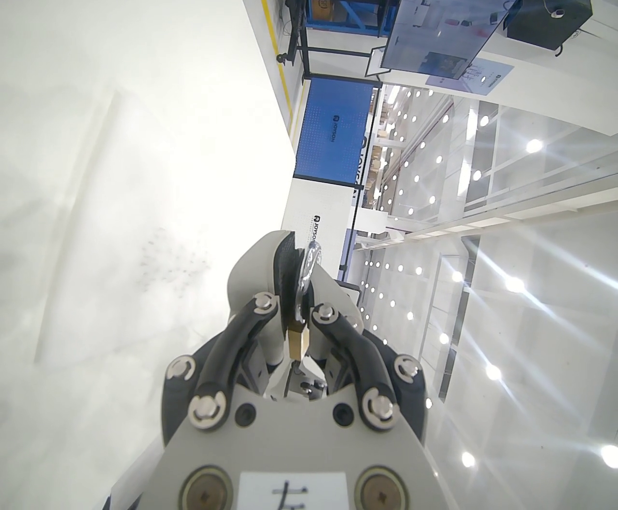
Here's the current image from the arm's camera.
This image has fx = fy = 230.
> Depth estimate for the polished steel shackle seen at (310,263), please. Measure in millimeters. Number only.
119
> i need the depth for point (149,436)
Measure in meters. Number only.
0.295
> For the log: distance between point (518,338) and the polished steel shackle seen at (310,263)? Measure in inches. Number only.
190.7
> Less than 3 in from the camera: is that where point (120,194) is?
no
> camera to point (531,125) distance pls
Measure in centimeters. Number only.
337.2
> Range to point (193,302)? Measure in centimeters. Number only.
32.4
